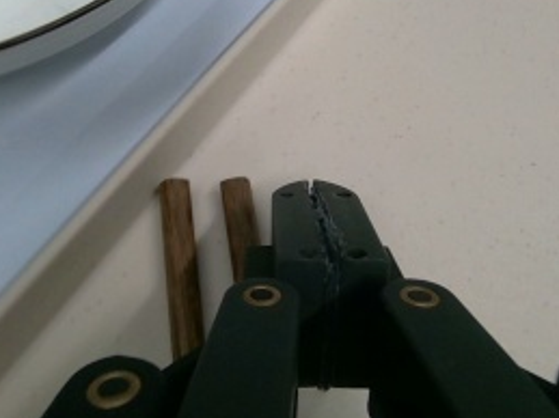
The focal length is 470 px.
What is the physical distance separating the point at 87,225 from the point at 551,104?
0.471 feet

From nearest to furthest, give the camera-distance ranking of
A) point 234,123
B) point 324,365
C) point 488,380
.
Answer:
point 488,380, point 324,365, point 234,123

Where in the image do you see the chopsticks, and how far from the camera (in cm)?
[180, 257], 10.9 cm

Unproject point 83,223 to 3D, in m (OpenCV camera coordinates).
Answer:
(-0.043, 0.003, 0.101)

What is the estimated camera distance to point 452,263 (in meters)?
0.12

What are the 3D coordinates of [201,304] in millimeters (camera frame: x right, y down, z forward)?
(-18, 22, 109)

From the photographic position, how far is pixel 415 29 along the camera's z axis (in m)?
0.15

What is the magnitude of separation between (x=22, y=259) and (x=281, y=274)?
6.7 centimetres

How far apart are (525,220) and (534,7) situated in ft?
0.28

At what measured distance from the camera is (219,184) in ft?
0.39

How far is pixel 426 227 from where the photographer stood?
127 mm

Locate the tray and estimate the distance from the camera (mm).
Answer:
(512,149), 141 mm

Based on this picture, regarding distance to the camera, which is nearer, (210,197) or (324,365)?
(324,365)

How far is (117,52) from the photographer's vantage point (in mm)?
132

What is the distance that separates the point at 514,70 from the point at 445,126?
0.122ft

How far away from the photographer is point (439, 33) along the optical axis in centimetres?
15.3

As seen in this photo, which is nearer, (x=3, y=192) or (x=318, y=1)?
(x=3, y=192)

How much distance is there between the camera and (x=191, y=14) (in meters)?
0.14

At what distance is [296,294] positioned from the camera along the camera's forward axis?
70mm
